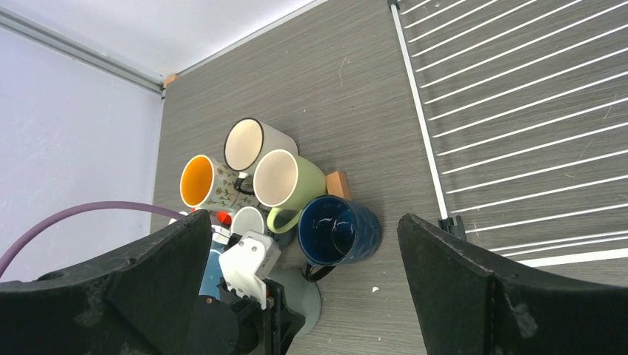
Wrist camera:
sideways alignment to the lime green cup = 0.018 meters to the left.
the orange-lined mug at pixel (208, 191) horizontal side vs hand = Left.
the navy mug at pixel (338, 225) ahead of fingertips along the approach axis = 0.170 meters.
